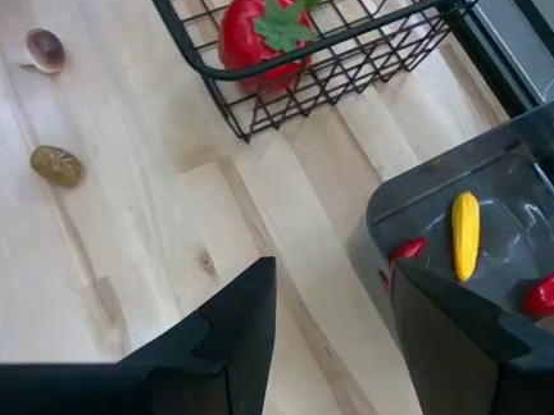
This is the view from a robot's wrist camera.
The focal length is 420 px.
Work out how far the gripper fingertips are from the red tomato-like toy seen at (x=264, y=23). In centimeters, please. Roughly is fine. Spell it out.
Twenty-two centimetres
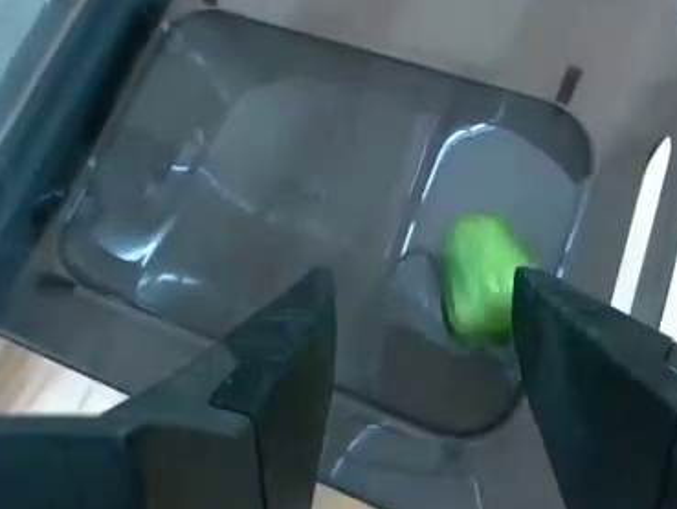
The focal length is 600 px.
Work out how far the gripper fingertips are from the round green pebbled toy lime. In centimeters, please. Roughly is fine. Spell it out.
Seven centimetres
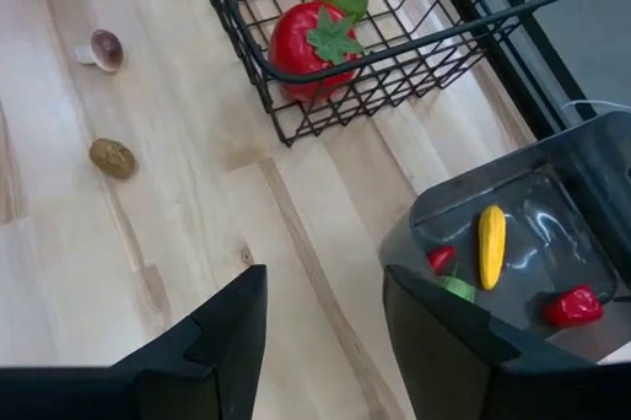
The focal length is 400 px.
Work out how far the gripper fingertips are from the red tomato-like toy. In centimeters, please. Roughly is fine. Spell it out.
Twenty-two centimetres
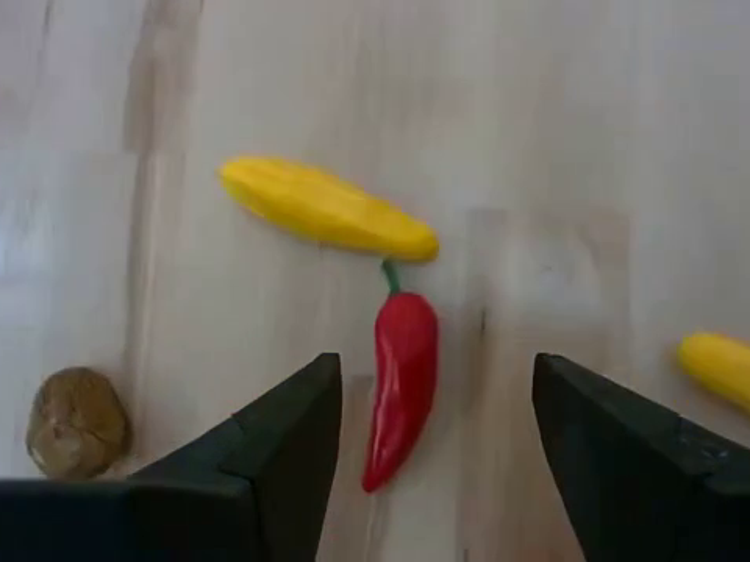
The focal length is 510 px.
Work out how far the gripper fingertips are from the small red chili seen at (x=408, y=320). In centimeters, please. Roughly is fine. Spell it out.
Two centimetres
